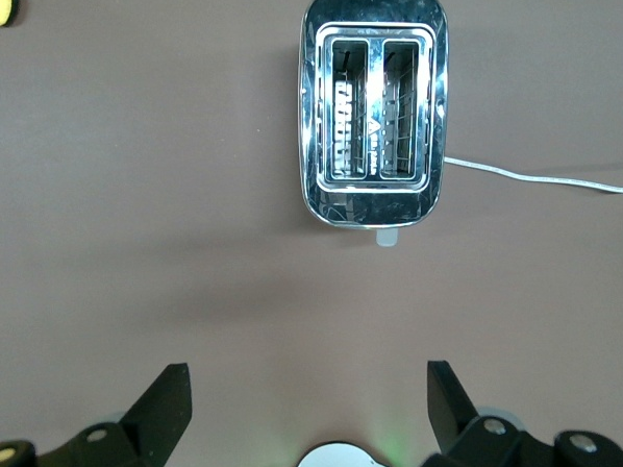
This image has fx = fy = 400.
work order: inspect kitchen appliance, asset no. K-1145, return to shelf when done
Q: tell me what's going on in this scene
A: a shiny two-slot toaster sits on a plain greyish-beige surface, with a pale cord running off to the right. black gripper parts poke in at the bottom corners, and a white rounded object is partly visible between them. a bit of something yellow and black shows in the top left corner.
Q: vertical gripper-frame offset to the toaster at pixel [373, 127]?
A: Up 12.8 centimeters
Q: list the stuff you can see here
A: toaster, pale cord, black gripper parts, white rounded object, yellow and black object at the corner
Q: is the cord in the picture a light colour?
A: yes, the cord is white or pale grey.
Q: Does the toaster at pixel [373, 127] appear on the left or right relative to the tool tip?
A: Right
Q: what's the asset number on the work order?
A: the asset number is K-1145.
